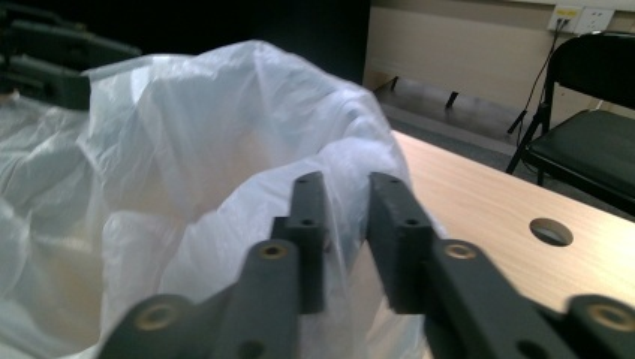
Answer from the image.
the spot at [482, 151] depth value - 1646 millimetres.
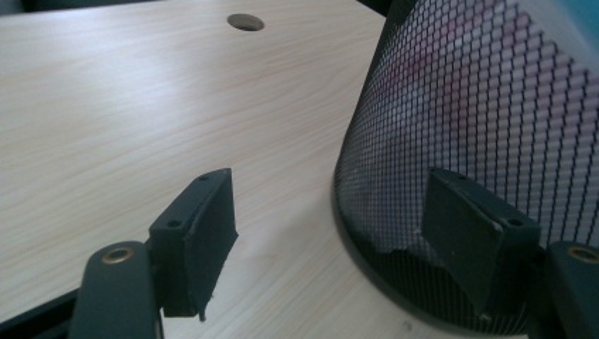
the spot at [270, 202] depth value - 233 millimetres.
